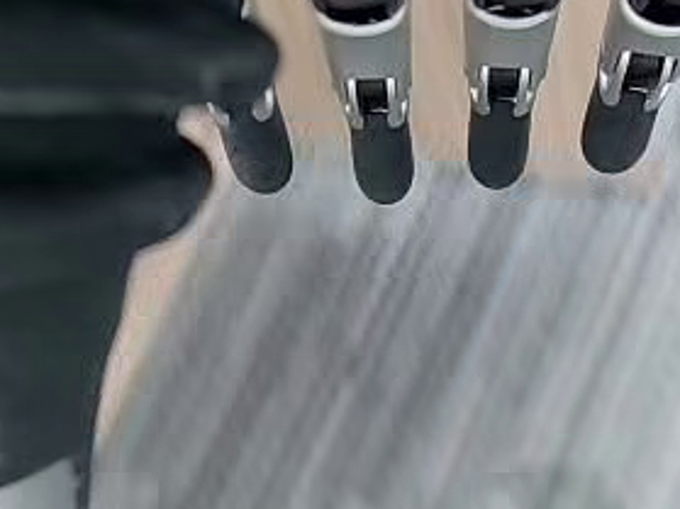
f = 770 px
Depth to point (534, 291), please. That's 69.4 cm.
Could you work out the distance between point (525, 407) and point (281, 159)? Roughly 53.0 cm.
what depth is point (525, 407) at The camera is 65.7 cm from point (525, 407).
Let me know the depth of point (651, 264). Maybe 67.3 cm.
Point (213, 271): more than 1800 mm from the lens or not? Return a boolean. False
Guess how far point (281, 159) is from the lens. Around 18.1 cm.
